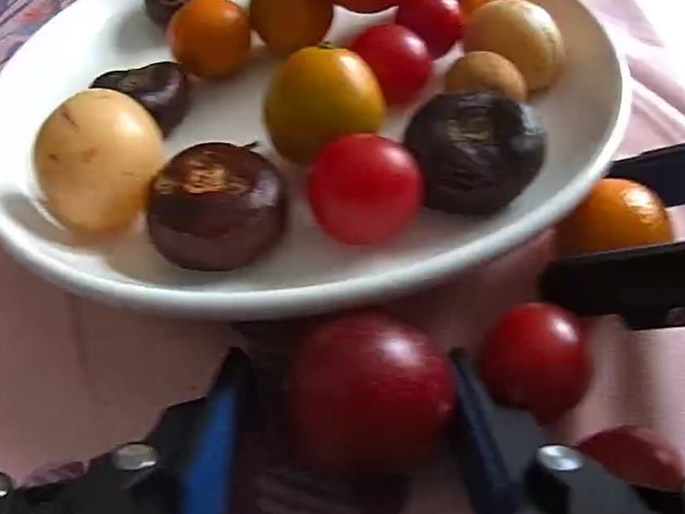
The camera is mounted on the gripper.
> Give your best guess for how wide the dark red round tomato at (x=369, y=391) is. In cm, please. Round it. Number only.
3
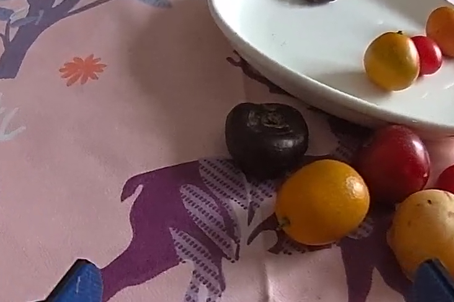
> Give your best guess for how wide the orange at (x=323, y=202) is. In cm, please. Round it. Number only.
4
